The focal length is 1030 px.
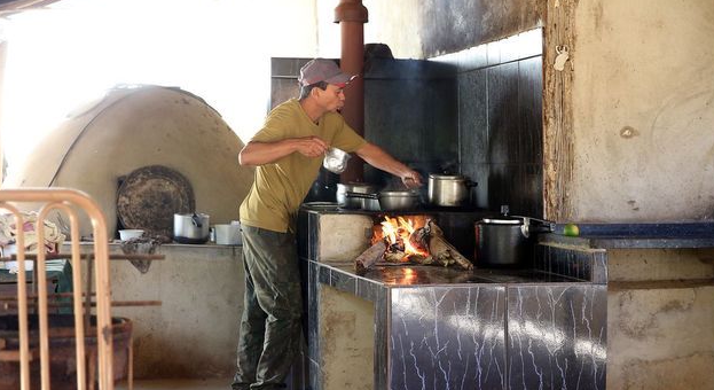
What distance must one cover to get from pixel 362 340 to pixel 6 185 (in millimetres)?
4498

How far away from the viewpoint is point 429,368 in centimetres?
512

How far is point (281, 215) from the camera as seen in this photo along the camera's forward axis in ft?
21.2

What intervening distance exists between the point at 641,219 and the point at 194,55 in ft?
34.7

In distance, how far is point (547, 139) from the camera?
597 centimetres

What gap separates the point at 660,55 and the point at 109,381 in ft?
12.8

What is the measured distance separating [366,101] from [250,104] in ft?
24.4

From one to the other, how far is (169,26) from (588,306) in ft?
37.1

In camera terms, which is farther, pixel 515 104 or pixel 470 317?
pixel 515 104

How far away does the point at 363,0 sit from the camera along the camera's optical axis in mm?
10750

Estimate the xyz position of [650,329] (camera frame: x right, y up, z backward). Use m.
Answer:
(1.75, -0.80, -6.13)

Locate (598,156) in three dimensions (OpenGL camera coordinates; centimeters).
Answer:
(140, 22, -593)

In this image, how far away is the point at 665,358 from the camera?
6173mm

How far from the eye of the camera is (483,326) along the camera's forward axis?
17.0ft

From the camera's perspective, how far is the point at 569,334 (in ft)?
17.4

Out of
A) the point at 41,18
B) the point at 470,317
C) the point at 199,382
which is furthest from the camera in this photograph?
the point at 41,18

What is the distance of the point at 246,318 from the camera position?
6.84 metres

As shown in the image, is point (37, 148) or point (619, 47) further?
point (37, 148)

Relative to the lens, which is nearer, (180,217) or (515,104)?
(515,104)

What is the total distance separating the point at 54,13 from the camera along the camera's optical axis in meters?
15.4

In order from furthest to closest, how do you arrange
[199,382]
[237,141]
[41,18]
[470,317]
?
1. [41,18]
2. [237,141]
3. [199,382]
4. [470,317]

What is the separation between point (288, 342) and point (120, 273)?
80.6 inches

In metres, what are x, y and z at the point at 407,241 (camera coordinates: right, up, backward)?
(0.32, -0.29, -6.42)
